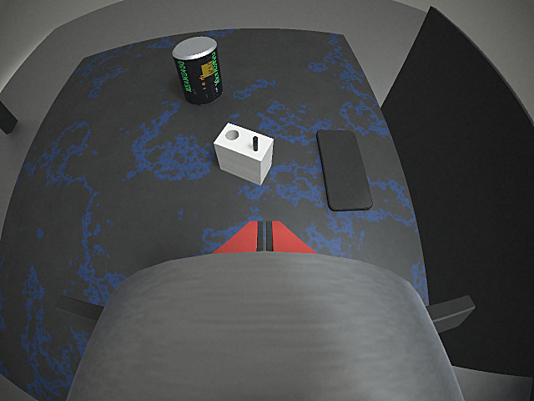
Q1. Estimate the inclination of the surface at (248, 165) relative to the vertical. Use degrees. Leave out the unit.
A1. 0

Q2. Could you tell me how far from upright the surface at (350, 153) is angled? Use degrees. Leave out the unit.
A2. 90

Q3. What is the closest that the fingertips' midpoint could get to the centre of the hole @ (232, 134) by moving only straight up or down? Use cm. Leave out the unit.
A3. 16.7

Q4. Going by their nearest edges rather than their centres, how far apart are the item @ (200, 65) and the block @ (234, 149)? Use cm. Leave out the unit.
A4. 11.5

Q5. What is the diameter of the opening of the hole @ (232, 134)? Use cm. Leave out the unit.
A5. 1.8

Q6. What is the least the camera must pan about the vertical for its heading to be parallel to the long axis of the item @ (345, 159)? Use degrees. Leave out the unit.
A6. 6

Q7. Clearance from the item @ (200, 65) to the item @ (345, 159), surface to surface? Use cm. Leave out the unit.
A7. 18.9

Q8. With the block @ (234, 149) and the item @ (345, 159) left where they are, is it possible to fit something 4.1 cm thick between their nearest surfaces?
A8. yes

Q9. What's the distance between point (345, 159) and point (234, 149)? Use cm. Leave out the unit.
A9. 17.5

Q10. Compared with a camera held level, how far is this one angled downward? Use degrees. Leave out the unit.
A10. 66

